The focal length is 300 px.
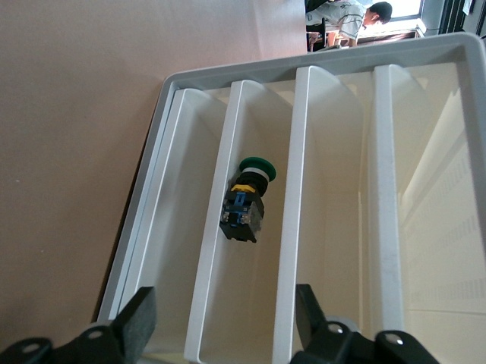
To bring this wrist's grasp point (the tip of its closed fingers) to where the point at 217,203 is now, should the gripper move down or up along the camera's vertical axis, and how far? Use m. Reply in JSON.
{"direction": "up", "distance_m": 0.047}

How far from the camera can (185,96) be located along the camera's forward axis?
30.9cm

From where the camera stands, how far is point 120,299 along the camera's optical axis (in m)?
0.239

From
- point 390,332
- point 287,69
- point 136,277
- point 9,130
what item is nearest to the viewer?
point 390,332

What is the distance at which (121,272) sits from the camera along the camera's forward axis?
0.241m

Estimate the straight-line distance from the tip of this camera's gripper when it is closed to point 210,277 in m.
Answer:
0.069

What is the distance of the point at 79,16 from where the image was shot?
21.7 cm

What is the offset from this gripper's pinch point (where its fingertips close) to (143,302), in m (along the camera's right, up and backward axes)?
(-0.037, 0.008, 0.028)

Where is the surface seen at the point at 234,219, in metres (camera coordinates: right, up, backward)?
(-0.009, -0.029, -0.252)

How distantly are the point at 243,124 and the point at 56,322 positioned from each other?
0.223 metres

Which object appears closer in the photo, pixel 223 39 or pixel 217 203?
pixel 217 203

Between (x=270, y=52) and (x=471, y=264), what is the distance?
2.131ft

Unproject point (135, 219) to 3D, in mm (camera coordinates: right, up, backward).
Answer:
(-96, -30, -256)

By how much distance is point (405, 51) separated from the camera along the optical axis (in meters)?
0.243

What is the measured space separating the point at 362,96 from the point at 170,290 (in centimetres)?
26.5

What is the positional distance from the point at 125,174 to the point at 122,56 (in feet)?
0.344

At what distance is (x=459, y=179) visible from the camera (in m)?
0.238

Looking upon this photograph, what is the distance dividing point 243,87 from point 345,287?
1.190 feet

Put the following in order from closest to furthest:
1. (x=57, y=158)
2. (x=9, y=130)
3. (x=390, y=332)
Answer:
(x=390, y=332) < (x=9, y=130) < (x=57, y=158)

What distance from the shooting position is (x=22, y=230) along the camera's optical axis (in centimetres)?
18.3

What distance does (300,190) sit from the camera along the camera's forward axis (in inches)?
8.78

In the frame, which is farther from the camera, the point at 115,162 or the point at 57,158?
the point at 115,162

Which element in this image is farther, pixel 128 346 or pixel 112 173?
pixel 112 173

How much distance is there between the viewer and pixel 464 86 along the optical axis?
226 mm

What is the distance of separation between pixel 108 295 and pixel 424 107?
0.336 m

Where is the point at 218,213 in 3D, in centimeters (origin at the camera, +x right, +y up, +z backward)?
(-2.2, -2.4, -24.8)

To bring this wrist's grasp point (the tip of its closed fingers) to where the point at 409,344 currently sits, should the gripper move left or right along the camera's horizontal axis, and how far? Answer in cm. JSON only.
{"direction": "right", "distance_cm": 6.5}
